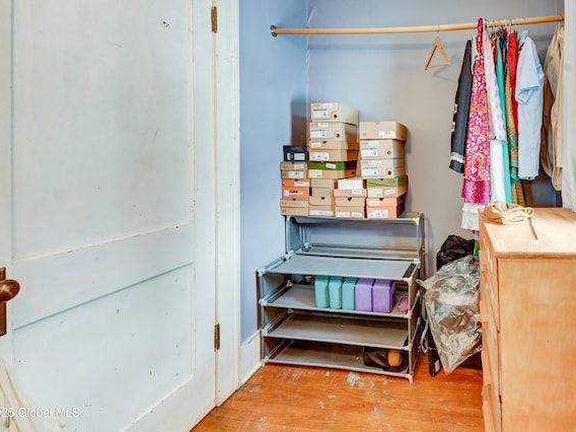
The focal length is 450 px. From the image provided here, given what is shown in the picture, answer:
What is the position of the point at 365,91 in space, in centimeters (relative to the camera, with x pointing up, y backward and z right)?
(82, -298, 51)

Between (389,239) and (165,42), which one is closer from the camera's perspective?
(165,42)

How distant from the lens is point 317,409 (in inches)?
81.1

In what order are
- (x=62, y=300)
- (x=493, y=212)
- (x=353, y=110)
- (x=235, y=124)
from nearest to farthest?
1. (x=62, y=300)
2. (x=493, y=212)
3. (x=235, y=124)
4. (x=353, y=110)

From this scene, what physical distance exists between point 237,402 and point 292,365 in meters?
0.46

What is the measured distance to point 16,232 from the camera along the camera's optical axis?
1118 millimetres

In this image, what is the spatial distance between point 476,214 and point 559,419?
146 cm

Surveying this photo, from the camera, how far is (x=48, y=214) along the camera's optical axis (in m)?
1.21

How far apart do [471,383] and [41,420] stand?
1915mm

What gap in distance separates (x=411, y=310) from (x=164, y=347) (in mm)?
1244

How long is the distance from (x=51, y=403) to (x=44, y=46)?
0.93 meters

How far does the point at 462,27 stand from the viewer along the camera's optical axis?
238 centimetres

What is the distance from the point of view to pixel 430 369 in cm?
235

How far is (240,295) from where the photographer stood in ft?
7.38

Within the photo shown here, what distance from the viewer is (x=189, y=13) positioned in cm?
180

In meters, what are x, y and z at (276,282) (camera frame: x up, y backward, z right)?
(-0.40, -2.71, -0.07)

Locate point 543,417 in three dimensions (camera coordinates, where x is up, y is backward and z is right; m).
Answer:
(-0.47, -1.04, 0.60)

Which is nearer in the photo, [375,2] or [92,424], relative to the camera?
[92,424]

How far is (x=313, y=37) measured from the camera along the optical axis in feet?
10.1

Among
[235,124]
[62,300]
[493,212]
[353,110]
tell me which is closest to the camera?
[62,300]

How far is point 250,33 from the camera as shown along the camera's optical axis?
2345 millimetres

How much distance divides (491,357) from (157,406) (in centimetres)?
116
